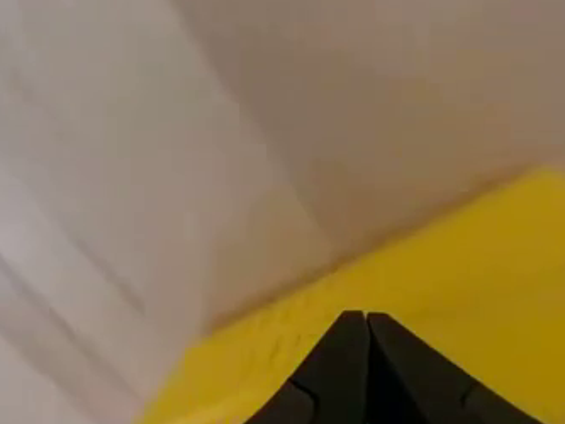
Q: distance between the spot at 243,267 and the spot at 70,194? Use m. Roughly 0.057 m
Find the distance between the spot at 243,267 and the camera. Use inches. Roughly 7.0 in
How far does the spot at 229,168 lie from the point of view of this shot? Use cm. Roughly 16.3 cm
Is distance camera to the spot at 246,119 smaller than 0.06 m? No
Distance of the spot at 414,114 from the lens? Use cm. Roughly 15.1 cm
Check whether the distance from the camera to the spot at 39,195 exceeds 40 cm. No
